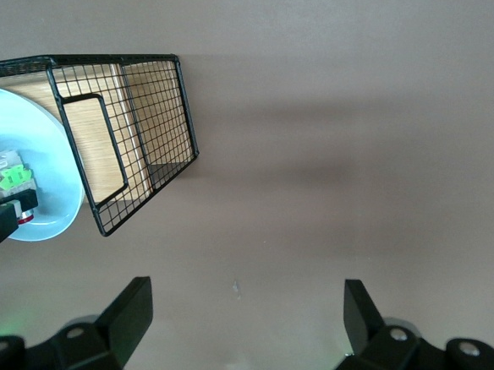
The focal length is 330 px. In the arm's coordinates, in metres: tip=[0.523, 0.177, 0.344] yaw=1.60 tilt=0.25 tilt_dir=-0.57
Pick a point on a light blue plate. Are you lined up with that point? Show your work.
Light blue plate: at (30, 131)
Going straight down, the gripper lands at: (295, 135)
Offset right in the image ≈ -0.288 m
Offset up in the image ≈ 0.036 m
Image right, in the arm's axes = (cos(yaw), sin(yaw)) = (cos(1.60), sin(1.60)) = (-0.029, 1.000)
Image up, in the arm's axes = (-sin(yaw), cos(yaw)) = (-1.000, -0.029)
Move = offset right × image right + offset up × image up = -0.288 × (-0.029, 1.000) + 0.036 × (-1.000, -0.029) = (-0.028, -0.289) m
Goal = tip + move = (0.523, 0.177) + (-0.028, -0.289) = (0.495, -0.112) m
Distance to move = √((-0.028)² + (-0.289)²) = 0.290 m
Lined up (within 0.02 m)? 0.290 ≥ 0.02, so no
